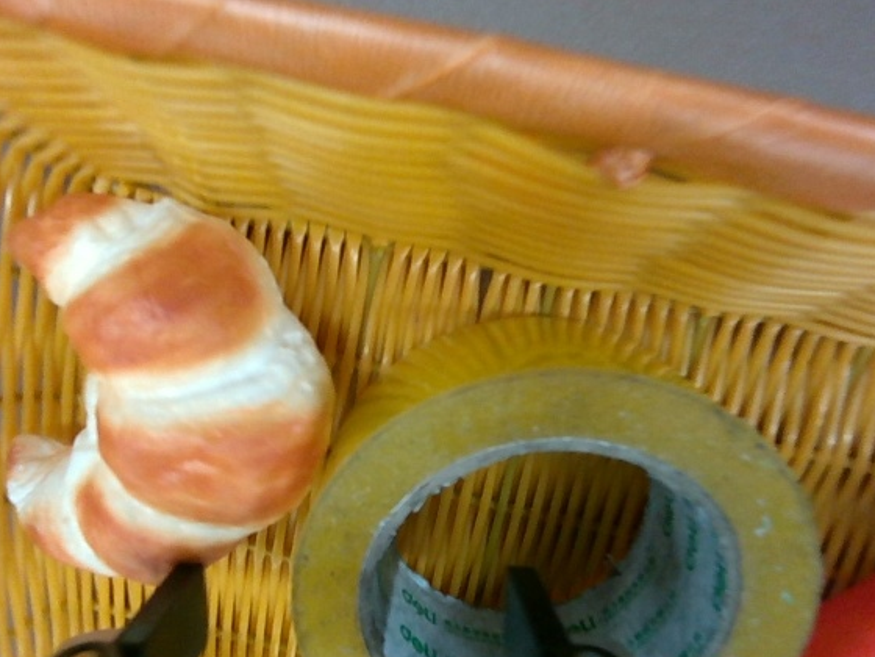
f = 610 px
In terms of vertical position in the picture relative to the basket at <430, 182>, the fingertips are further down.
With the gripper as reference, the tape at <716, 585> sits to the right.
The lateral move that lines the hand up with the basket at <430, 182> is 1.8 cm right.
